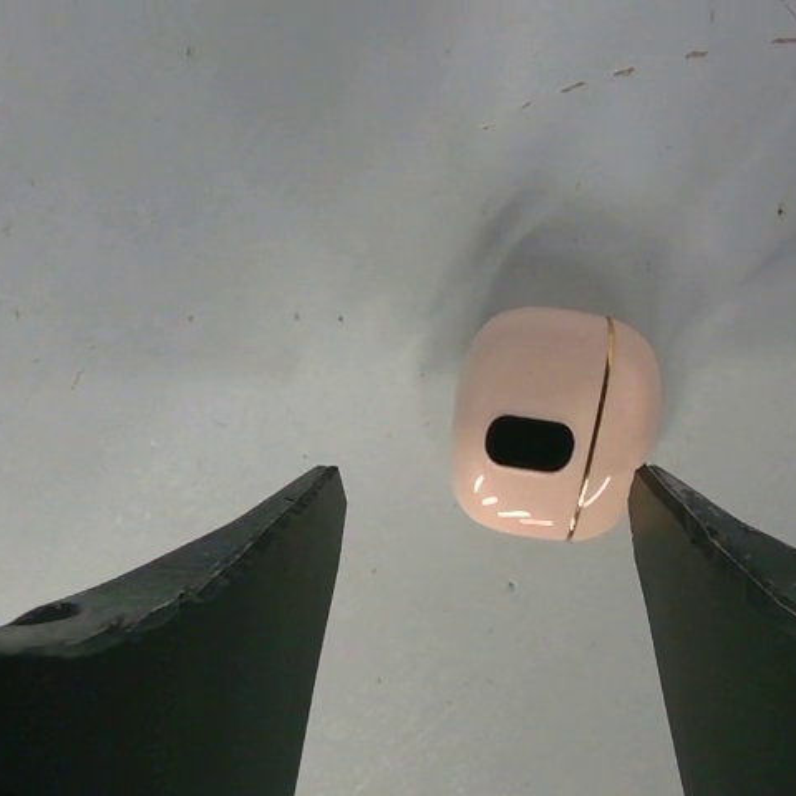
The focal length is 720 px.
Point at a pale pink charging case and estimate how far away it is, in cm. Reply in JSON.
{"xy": [553, 423], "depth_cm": 15.0}
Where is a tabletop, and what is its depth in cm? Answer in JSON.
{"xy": [111, 249], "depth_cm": 15.9}
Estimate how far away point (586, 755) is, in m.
0.213
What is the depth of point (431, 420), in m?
0.175
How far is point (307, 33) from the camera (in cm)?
14.6
